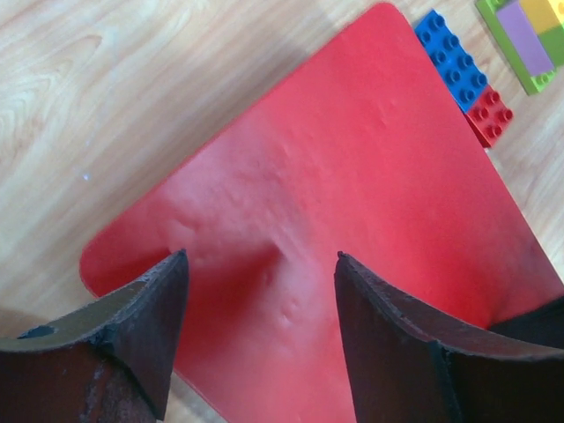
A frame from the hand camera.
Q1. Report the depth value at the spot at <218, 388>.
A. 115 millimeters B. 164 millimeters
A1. B. 164 millimeters

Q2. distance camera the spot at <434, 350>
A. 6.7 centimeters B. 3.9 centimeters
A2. A. 6.7 centimeters

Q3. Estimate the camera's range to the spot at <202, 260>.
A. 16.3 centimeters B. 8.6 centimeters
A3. A. 16.3 centimeters

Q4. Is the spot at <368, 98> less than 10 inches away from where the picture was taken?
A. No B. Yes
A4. B. Yes

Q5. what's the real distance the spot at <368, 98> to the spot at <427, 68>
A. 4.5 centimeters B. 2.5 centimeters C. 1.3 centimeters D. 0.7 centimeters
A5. A. 4.5 centimeters

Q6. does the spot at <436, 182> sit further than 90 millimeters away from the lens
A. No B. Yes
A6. B. Yes

